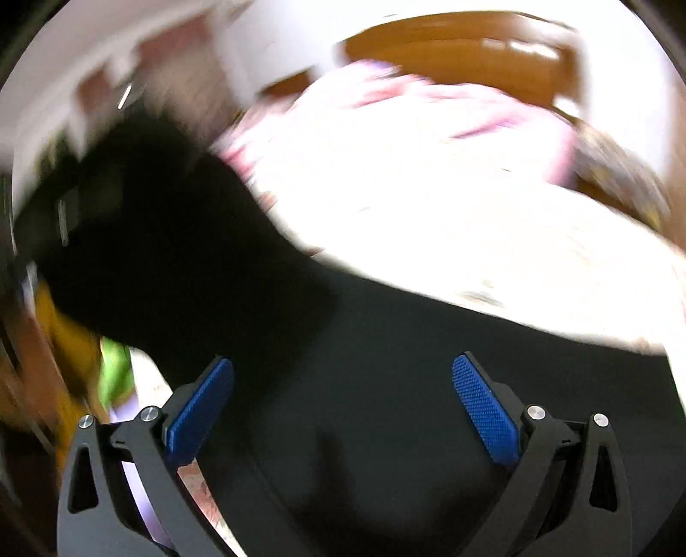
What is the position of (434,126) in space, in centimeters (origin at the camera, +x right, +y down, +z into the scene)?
(29.8, -53.5, 73.2)

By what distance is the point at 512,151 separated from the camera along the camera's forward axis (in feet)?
2.042

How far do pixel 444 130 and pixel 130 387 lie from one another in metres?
1.093

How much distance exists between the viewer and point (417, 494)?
0.377 ft

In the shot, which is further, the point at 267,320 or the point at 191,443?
the point at 267,320

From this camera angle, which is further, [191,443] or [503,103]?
[503,103]

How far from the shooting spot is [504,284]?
217mm

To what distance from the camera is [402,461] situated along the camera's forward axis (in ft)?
0.437

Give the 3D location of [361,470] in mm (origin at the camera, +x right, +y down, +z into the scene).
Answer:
(10, 115, 135)

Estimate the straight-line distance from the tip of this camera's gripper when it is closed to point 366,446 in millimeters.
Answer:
69

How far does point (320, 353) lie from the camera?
20.1cm

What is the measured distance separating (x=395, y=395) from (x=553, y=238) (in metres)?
0.248

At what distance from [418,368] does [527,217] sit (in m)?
0.238

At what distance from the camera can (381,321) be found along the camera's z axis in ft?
0.693

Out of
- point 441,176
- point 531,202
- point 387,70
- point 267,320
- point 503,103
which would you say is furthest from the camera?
point 387,70

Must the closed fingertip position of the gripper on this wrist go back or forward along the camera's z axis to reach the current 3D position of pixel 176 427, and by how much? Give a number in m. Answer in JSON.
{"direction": "back", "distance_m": 0.071}

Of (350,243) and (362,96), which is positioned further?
(362,96)

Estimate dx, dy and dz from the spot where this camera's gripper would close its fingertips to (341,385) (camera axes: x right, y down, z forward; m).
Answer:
(-0.003, 0.035, 0.050)

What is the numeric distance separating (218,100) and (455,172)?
458.9 centimetres

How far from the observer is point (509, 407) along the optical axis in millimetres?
67

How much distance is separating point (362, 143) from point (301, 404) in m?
0.555

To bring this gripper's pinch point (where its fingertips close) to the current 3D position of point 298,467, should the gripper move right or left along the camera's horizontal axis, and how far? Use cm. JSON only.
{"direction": "left", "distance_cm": 3.2}

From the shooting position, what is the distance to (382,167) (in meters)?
0.435

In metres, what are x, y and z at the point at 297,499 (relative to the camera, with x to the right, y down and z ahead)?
(-0.030, 0.136, 0.125)

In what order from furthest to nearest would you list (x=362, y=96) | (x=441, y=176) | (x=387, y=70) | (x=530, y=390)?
(x=387, y=70) → (x=362, y=96) → (x=441, y=176) → (x=530, y=390)

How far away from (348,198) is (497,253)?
0.788ft

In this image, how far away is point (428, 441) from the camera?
13.8 centimetres
